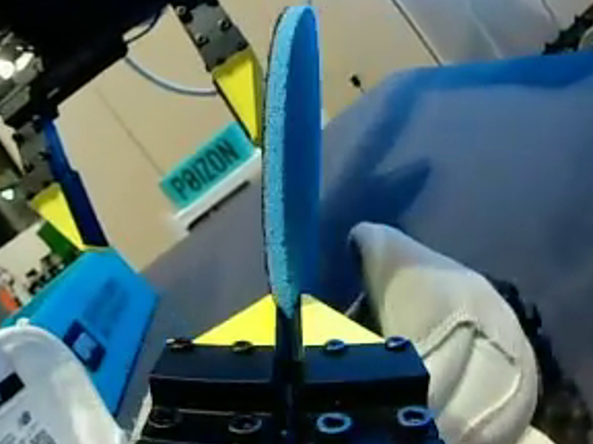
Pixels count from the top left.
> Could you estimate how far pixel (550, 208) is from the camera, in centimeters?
25.5 cm
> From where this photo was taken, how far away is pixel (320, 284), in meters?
0.405 m
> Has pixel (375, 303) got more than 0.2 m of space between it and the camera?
No
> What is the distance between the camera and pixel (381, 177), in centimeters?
51.2 cm
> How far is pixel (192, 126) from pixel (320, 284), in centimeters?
209.0 cm
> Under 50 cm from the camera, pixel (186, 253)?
No
